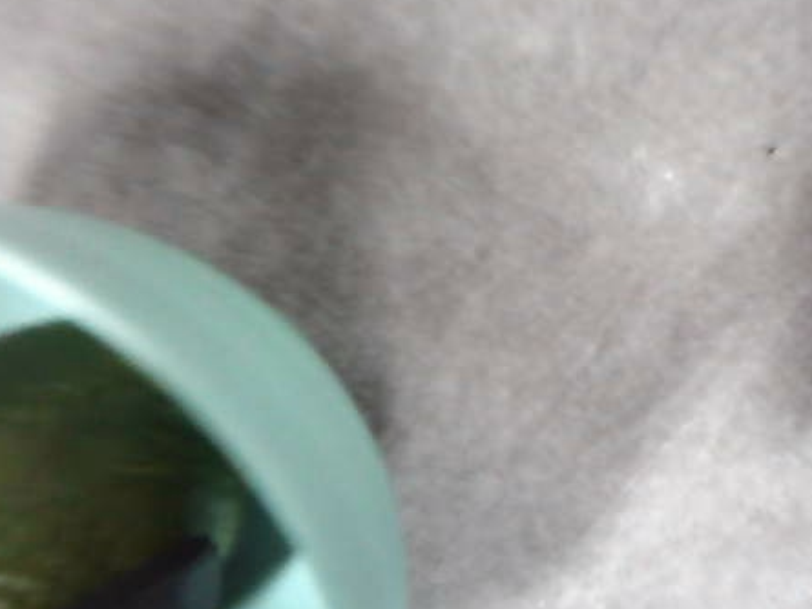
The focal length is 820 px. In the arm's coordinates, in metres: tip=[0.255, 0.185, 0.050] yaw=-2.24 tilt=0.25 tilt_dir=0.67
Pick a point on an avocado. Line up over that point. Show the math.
Avocado: at (30, 513)
Going straight down, the gripper lands at: (559, 483)
Gap right in the picture: about -0.062 m
Gap up in the picture: about 0.012 m (as if seen from straight overhead; perspective puts the point's pixel below the landing spot)
Picture right, in the arm's axes = (cos(yaw), sin(yaw)) = (cos(-2.24), sin(-2.24)) = (-0.620, -0.784)
Picture up, in the arm's axes = (-sin(yaw), cos(yaw)) = (0.784, -0.620)
Move = gap right * picture right + gap up * picture up = -0.062 * (-0.620, -0.784) + 0.012 * (0.784, -0.620) = (0.048, 0.041) m
Goal = tip + move = (0.255, 0.185) + (0.048, 0.041) = (0.303, 0.226) m
Distance to move = sqrt(0.048^2 + 0.041^2) = 0.063 m
Lined up already (within 0.02 m)? 0.063 >= 0.02, so no
